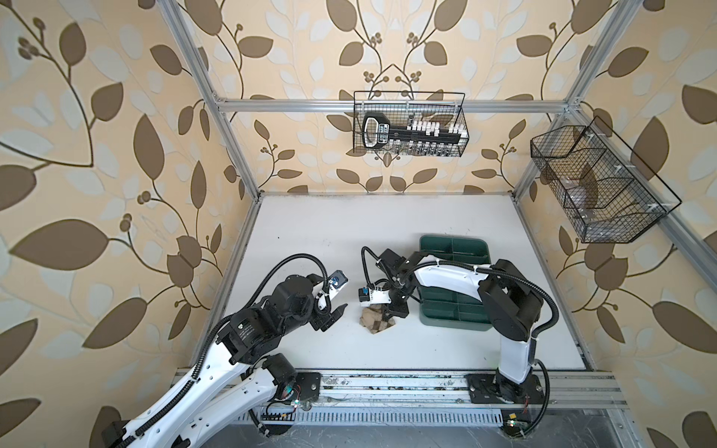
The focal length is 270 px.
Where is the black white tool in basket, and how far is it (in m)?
(418, 136), 0.840 m
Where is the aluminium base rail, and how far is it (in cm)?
(345, 397), 73.7 cm
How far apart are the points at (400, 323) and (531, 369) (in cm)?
36.0
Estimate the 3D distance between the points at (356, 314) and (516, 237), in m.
0.695
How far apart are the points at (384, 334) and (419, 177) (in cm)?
66.5
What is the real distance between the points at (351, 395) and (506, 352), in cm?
42.1
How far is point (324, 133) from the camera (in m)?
1.031
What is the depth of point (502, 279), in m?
0.544
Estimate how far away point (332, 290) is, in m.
0.586
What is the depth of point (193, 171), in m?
0.848
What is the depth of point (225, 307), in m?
0.919
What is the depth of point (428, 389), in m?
0.761
